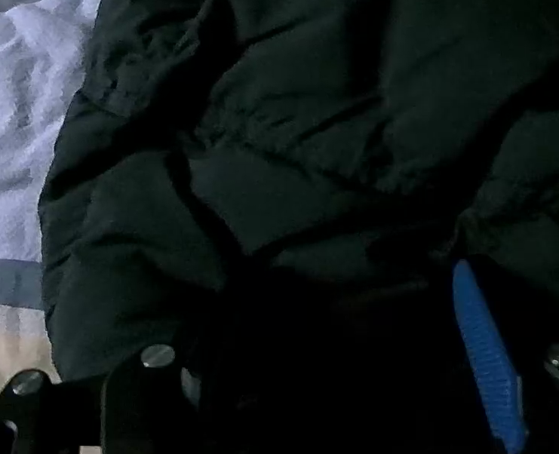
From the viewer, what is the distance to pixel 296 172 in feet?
0.419

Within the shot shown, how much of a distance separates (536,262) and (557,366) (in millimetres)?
43

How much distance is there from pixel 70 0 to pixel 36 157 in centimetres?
11.1

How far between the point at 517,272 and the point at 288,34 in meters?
0.091

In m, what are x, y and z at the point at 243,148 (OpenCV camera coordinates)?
(-0.011, -0.023, 0.136)

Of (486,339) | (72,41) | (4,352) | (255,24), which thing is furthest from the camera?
(72,41)

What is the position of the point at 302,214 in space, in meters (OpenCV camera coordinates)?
(0.006, -0.003, 0.125)

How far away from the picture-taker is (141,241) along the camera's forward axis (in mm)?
134

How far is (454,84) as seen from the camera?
0.360ft

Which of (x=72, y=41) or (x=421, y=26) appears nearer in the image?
(x=421, y=26)

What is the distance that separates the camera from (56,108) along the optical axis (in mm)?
227

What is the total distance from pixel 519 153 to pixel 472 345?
50mm

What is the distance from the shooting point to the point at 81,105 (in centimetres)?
15.8

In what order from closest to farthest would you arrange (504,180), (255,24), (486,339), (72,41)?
(486,339) → (504,180) → (255,24) → (72,41)

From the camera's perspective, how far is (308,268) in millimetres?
123

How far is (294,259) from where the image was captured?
124 mm

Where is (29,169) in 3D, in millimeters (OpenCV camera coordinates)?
(-134, -24, 221)

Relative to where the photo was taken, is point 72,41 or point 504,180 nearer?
point 504,180

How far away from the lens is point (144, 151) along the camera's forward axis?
0.147 m

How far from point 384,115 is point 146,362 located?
3.36 inches

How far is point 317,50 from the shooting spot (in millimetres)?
121

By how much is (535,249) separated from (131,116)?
0.127 meters

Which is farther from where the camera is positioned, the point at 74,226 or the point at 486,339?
the point at 74,226
